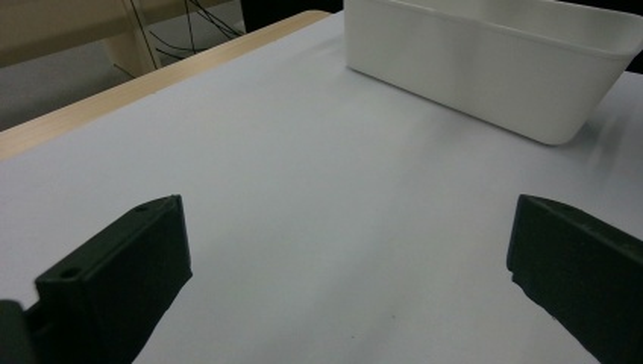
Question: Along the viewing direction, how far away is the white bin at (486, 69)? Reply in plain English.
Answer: The white bin at (486, 69) has a depth from the camera of 30.4 centimeters.

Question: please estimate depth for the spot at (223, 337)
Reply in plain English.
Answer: In this image, the depth of the spot at (223, 337) is roughly 19.1 centimeters.

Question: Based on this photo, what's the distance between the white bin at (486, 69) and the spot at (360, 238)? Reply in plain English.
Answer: The distance of the white bin at (486, 69) from the spot at (360, 238) is about 20.2 centimeters.

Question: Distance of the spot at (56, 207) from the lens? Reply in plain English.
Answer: The camera sees the spot at (56, 207) at a depth of 26.1 centimeters.

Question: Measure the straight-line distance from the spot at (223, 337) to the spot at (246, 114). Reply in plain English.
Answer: The spot at (246, 114) lies at a distance from the spot at (223, 337) of about 23.5 centimeters.

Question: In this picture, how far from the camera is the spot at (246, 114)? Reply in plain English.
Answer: Along the camera's viewing axis, the spot at (246, 114) is 35.7 centimeters out.

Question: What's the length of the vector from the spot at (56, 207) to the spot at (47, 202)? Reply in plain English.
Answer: The distance separating the spot at (56, 207) and the spot at (47, 202) is roughly 1.1 centimeters.

